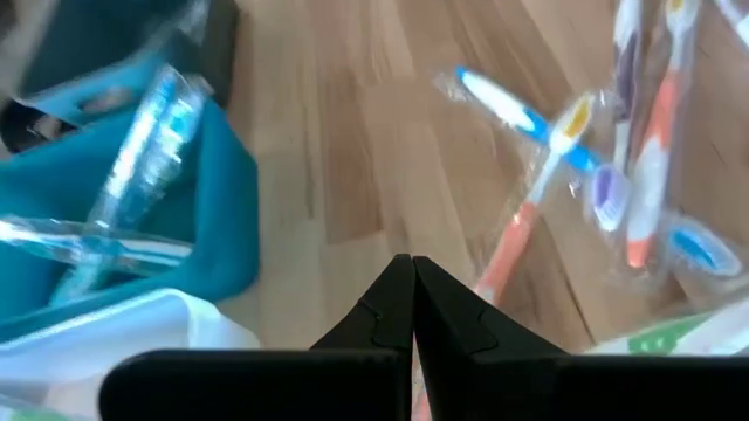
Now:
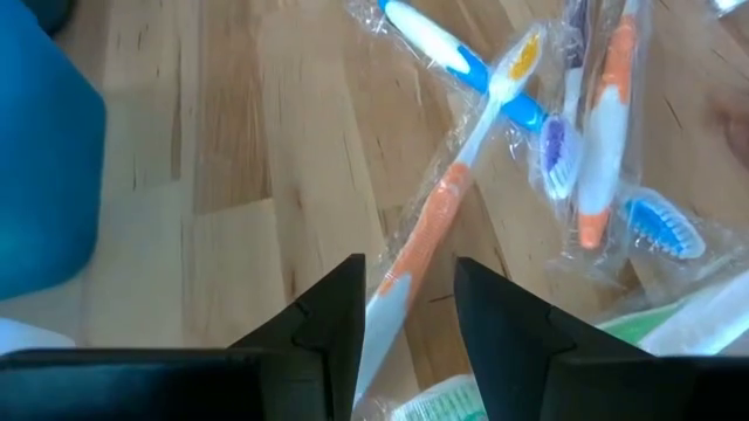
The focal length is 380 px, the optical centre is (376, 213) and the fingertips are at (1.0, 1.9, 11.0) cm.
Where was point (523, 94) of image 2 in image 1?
[579, 146]
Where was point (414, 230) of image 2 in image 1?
[495, 254]
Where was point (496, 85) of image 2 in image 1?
[555, 141]
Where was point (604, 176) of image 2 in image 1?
[647, 210]
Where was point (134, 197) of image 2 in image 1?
[282, 231]
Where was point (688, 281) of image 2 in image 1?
[724, 294]
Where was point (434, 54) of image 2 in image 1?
[505, 116]
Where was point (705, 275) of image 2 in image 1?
[737, 289]
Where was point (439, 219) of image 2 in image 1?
[514, 245]
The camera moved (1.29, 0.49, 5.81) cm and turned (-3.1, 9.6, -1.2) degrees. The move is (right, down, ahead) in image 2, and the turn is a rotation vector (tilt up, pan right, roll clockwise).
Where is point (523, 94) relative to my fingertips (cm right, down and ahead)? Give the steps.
In image 1: (579, 146)
Lens distortion: small
Corrected for the turn = (579, 146) rotated by (3.1, -9.6, 1.2) degrees = (506, 133)
Disparity in y = 133 - 94 = 39 px
Pixels from centre = 133 - 213 = -80 px
Depth = (focal length · move down - pixels from centre · move ahead) / disparity = (380 · 0.49 - (-80) · 5.81) / 39 = (186.2 - (-464.8)) / 39 = 651 / 39 = 16.7 cm
Right of the camera = (x - centre x) · depth / focal length = (523 - 376) · 16.7 / 380 = 6.5 cm
Down from the camera = (y - centre y) · depth / focal length = (94 - 213) · 16.7 / 380 = -5.2 cm
From the fingertips = (right, down, depth) - fingertips = (6.5, -5.2, 16.7) - (1.0, 1.9, 11.0) = (5.5, -7.1, 5.7) cm
Between the fingers? no
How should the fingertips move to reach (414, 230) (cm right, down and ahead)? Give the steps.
In image 1: (495, 254)
Lens distortion: small
Corrected for the turn = (495, 254) rotated by (3.1, -9.6, 1.2) degrees = (427, 234)
Disparity in x = 427 - 414 = 13 px
Pixels from centre = 427 - 376 = 51 px
Depth = (focal length · move right - pixels from centre · move ahead) / disparity = (380 · 1.29 - 51 · 5.81) / 13 = (490.2 - 296.31) / 13 = 193.89 / 13 = 14.9 cm
Right of the camera = (x - centre x) · depth / focal length = (414 - 376) · 14.9 / 380 = 1.5 cm
Down from the camera = (y - centre y) · depth / focal length = (230 - 213) · 14.9 / 380 = 0.7 cm
From the fingertips = (right, down, depth) - fingertips = (1.5, 0.7, 14.9) - (1.0, 1.9, 11.0) = (0.5, -1.2, 3.9) cm
Between the fingers? no
